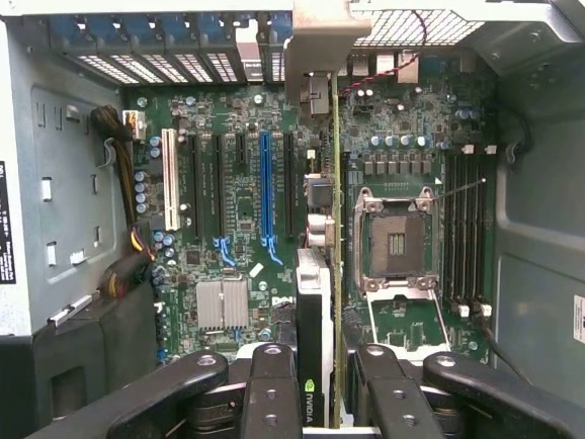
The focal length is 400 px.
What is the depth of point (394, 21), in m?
0.259
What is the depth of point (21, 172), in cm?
20.7
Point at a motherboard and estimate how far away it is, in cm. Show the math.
Position in the image: (231, 171)
Edge pixels: (136, 210), (493, 208)
Apparent size = √((493 - 136)² + (210 - 208)²) = 357 px
Physical size ≈ 31.8 cm
Depth = focal length × physical size / apparent size = 400 × 31.8 / 357 = 35.6 cm
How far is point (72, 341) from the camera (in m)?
0.225
